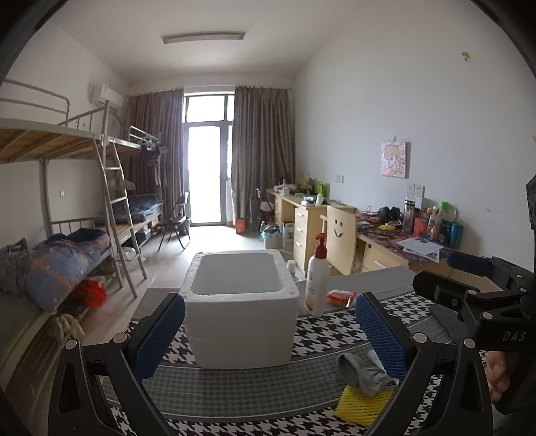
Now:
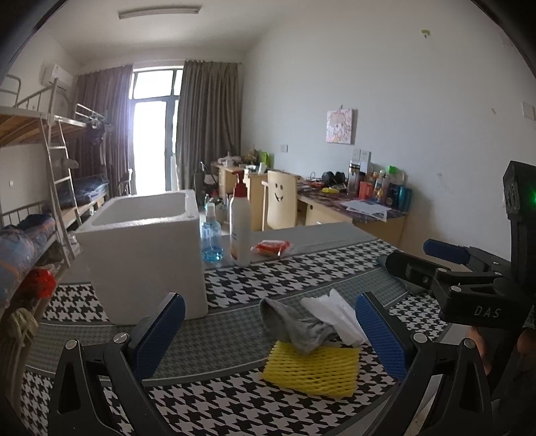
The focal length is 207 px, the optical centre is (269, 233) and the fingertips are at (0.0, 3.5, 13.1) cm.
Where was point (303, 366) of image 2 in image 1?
[366, 405]
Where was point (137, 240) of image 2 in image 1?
[242, 312]
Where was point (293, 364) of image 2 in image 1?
[359, 404]
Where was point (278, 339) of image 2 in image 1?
[348, 384]
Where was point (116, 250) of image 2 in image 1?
[220, 318]
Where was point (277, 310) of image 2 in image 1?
[352, 364]
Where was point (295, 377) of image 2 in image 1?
[359, 413]
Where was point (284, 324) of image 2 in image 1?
[356, 374]
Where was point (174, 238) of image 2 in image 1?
[276, 312]
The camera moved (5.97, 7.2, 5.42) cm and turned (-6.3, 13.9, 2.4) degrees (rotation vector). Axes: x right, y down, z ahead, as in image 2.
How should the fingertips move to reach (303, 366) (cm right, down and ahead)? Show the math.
Same point in image 1: (366, 405)
Lens distortion: too large to triangulate
Estimated depth ~ 21.1 cm
Right of the camera ~ 4.1 cm
Down from the camera ~ 16.0 cm
Offset = (right, down, depth) - fingertips = (4.1, 16.0, 21.1) - (0.0, 3.5, 13.1) = (4.1, 12.5, 8.0) cm
Between the fingers? no
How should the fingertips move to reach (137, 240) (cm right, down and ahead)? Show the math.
Same point in image 1: (242, 312)
Lens distortion: too large to triangulate
Estimated depth ~ 20.7 cm
Right of the camera ~ -15.5 cm
Down from the camera ~ 0.9 cm
Offset = (right, down, depth) - fingertips = (-15.5, 0.9, 20.7) - (0.0, 3.5, 13.1) = (-15.5, -2.6, 7.6) cm
Between the fingers? no
